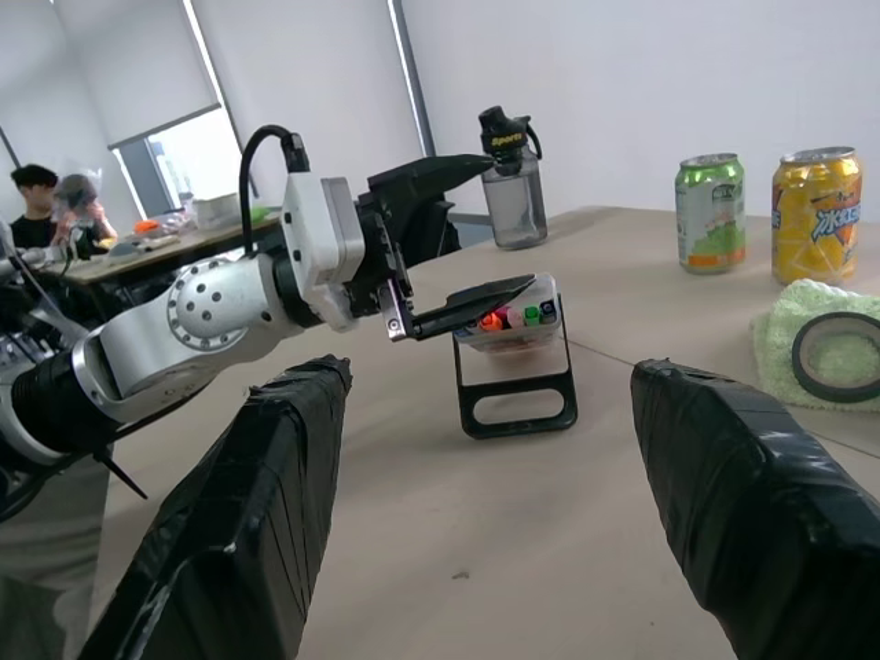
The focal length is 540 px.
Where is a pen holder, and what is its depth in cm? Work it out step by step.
Position in the image: (524, 349)
Edge pixels: (505, 306), (521, 433)
Apparent size = √((521 - 505)² + (433 - 306)²) = 128 px
True size ≈ 8.1 cm
Distance = focal length × true size / apparent size = 540 × 8.1 / 128 = 34.2 cm
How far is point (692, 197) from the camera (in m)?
0.493
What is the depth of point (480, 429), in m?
0.350
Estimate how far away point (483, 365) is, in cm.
36.9
